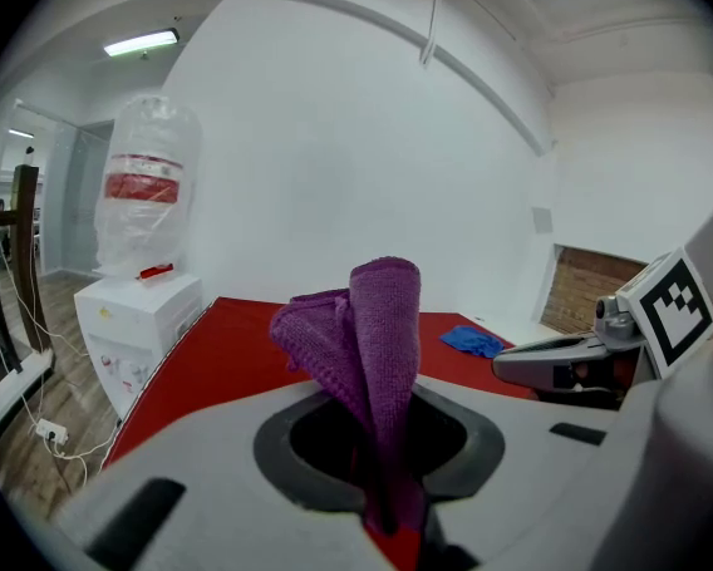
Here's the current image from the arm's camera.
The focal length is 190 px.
distance camera to the purple cloth near x=377, y=338 (mm) = 78
which nearer the point at x=453, y=331 vs the point at x=481, y=246 = point at x=453, y=331
the point at x=476, y=183 distance to camera (mm) = 831
camera-to-point at x=493, y=229 distance (mm) = 953
